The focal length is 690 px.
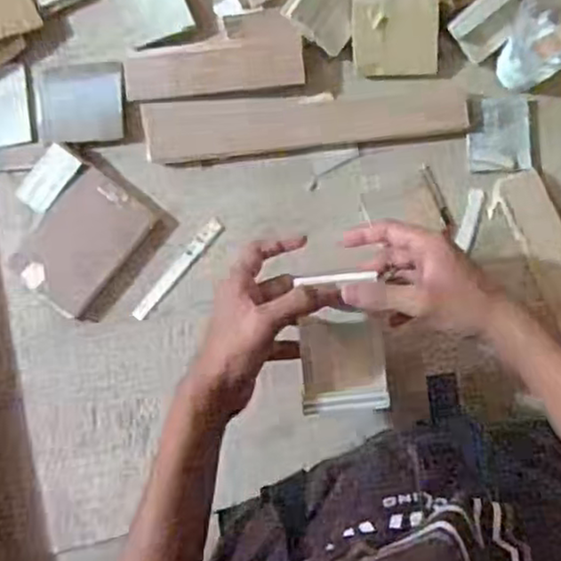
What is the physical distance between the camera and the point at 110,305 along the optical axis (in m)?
0.68

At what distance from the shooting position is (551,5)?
595 mm

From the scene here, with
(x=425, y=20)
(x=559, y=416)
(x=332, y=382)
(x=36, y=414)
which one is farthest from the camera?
(x=36, y=414)

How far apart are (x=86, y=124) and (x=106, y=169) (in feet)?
0.16

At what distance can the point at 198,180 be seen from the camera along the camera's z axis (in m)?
0.68

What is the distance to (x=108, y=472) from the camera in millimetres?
694

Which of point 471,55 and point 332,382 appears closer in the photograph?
point 332,382

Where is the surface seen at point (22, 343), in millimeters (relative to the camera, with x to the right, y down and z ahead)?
(-239, 56, 686)

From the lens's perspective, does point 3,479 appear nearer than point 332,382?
No

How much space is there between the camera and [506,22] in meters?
0.61

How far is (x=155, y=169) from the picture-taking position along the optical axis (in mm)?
679

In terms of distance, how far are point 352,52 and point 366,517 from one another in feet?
1.42

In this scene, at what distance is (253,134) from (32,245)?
0.763ft

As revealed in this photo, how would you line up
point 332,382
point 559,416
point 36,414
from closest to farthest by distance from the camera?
1. point 559,416
2. point 332,382
3. point 36,414

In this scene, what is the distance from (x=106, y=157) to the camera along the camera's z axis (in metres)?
0.68

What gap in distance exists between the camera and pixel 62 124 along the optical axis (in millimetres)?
688

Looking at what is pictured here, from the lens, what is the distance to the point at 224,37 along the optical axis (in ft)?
2.21

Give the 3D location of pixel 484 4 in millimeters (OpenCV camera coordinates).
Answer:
(195, -264, 616)

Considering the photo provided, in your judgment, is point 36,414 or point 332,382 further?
point 36,414

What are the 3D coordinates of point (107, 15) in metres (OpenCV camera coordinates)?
(-0.172, -0.263, 0.678)

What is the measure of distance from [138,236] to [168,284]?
55mm

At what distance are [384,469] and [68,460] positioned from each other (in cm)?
36.9

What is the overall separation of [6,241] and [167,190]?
0.514 ft
